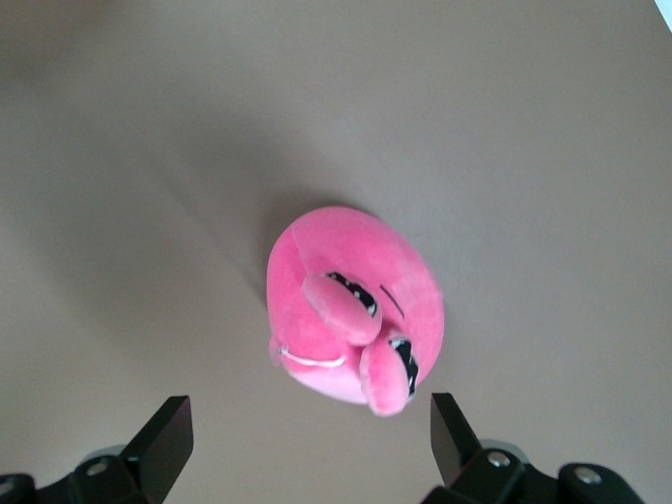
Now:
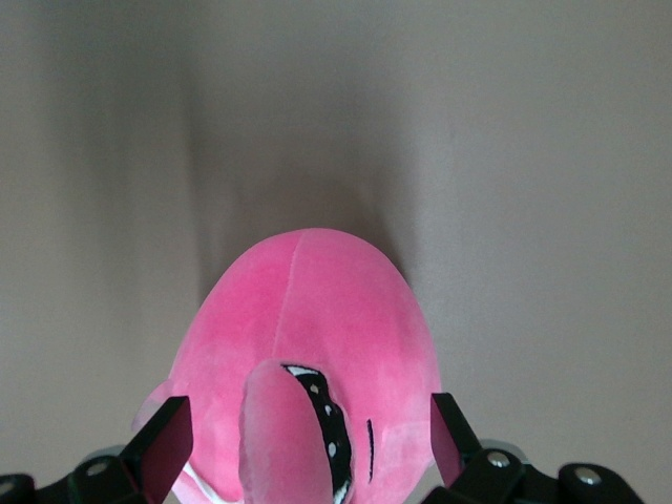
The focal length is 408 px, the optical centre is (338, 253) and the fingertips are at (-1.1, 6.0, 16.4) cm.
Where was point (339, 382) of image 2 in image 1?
[351, 274]
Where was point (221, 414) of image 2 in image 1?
[306, 325]
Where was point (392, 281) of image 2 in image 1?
[351, 215]
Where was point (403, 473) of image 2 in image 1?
[424, 305]
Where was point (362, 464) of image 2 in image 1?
[391, 309]
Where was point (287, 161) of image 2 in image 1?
[260, 194]
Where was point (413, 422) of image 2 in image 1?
[408, 276]
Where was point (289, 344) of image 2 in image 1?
[315, 272]
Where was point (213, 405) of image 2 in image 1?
[301, 325]
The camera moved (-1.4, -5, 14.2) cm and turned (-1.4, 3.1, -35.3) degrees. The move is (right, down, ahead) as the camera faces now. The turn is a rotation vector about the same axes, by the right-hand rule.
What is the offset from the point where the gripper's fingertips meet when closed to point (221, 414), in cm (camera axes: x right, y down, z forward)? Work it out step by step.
Same point in image 1: (306, 325)
Lens distortion: small
With the camera's turn undone = (306, 325) rotated by (1.4, -3.1, 35.3) degrees = (252, 277)
Disparity in y = 277 - 414 = -137 px
Pixels from centre = 277 - 253 = 24 px
Depth = (focal length * move down - pixels from centre * move ahead) / disparity = (408 * (-5) - 24 * 14.2) / (-137) = (-2040 - 340.8) / (-137) = -2380.8 / (-137) = 17.4 cm
Right of the camera = (x - centre x) * depth / focal length = (221 - 338) * 17.4 / 408 = -5.0 cm
Down from the camera = (y - centre y) * depth / focal length = (414 - 253) * 17.4 / 408 = 6.9 cm
Offset = (right, down, depth) - fingertips = (-5.0, 6.9, 17.4) - (-1.1, 6.0, 16.4) = (-3.9, 0.9, 1.0) cm
Would the fingertips close on that exact spot? maybe
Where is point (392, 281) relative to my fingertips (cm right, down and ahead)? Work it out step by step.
Same point in image 1: (351, 215)
Lens distortion: small
With the camera's turn undone = (351, 215) rotated by (1.4, -3.1, 35.3) degrees = (353, 214)
Disparity in y = 214 - 281 = -67 px
Pixels from centre = 214 - 253 = -39 px
Depth = (focal length * move down - pixels from centre * move ahead) / disparity = (408 * (-5) - (-39) * 14.2) / (-67) = (-2040 - (-553.8)) / (-67) = -1486.2 / (-67) = 22.2 cm
Right of the camera = (x - centre x) * depth / focal length = (392 - 338) * 22.2 / 408 = 2.9 cm
Down from the camera = (y - centre y) * depth / focal length = (281 - 253) * 22.2 / 408 = 1.5 cm
Offset = (right, down, depth) - fingertips = (2.9, 1.5, 22.2) - (-1.1, 6.0, 16.4) = (4.0, -4.5, 5.8) cm
Would the fingertips close on that exact spot? no
